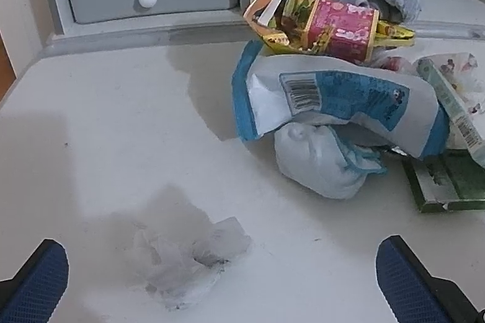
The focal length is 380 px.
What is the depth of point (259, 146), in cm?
28.2
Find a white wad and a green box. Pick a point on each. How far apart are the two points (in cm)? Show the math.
White wad: pixel (315, 159), depth ~ 22.4 cm
Green box: pixel (458, 181), depth ~ 22.2 cm
Difference across the image ~ 10.7 cm
Depth difference = 22.4 - 22.2 = 0.2 cm
Total distance = sqrt(difference across the image**2 + depth difference**2) = sqrt(10.7**2 + 0.2**2) = 10.7 cm
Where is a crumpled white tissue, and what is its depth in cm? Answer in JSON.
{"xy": [182, 256], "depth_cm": 20.8}
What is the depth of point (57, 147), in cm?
29.4
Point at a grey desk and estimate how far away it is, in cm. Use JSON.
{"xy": [117, 117], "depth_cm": 31.9}
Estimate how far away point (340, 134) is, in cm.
24.0
